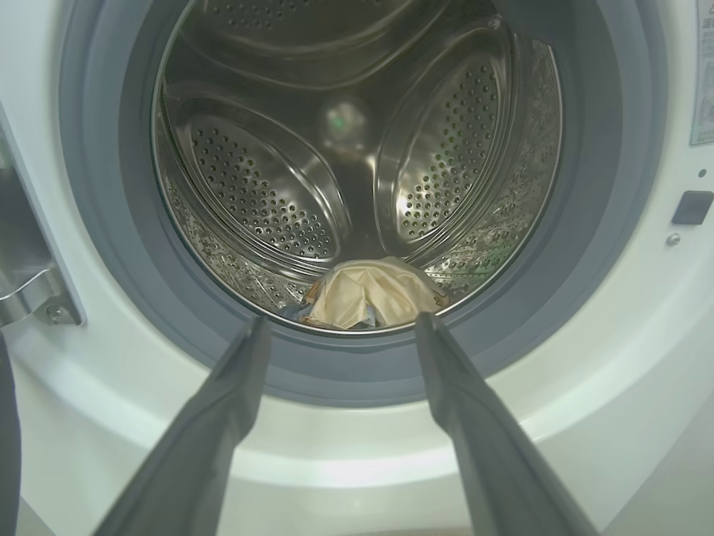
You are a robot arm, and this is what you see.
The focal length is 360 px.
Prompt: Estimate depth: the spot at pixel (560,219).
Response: 25.5 cm

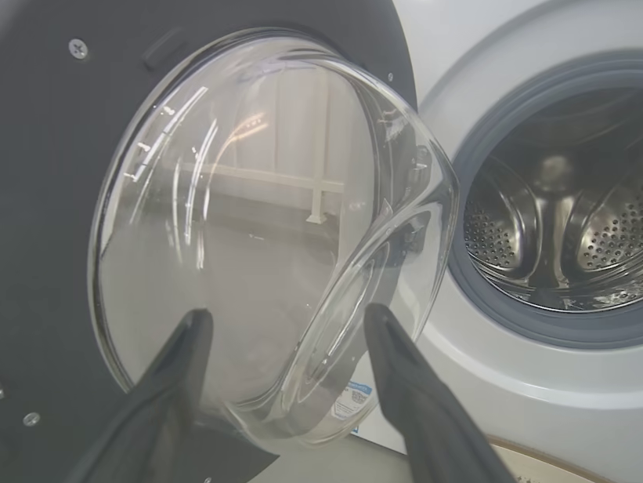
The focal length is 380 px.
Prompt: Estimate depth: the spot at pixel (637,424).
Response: 47.7 cm

